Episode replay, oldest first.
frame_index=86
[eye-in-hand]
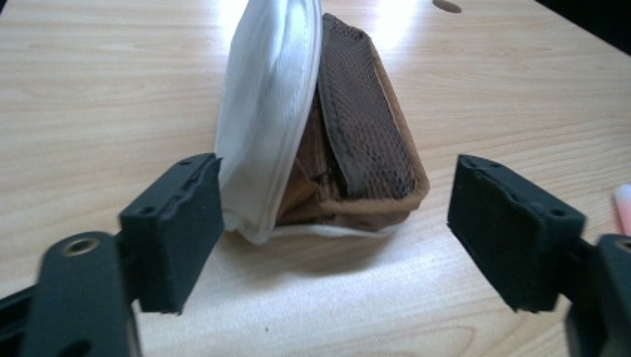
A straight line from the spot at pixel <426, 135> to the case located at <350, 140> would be 12.6 cm long.
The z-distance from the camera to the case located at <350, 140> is 17.8 cm.
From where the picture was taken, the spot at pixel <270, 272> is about 17.3 cm away.
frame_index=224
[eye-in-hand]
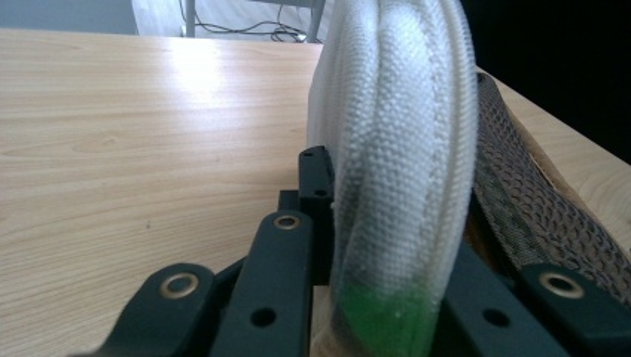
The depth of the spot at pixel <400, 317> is 6.4 cm.
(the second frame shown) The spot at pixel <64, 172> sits 22.4 cm from the camera.
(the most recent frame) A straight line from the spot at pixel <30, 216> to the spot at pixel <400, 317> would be 23.0 cm long.
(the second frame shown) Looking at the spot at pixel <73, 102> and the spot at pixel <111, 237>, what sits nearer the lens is the spot at pixel <111, 237>.
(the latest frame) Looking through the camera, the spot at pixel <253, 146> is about 29.3 cm away.
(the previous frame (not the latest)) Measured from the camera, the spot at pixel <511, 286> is 8.0 cm away.
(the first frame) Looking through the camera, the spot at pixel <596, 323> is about 6.3 cm away.
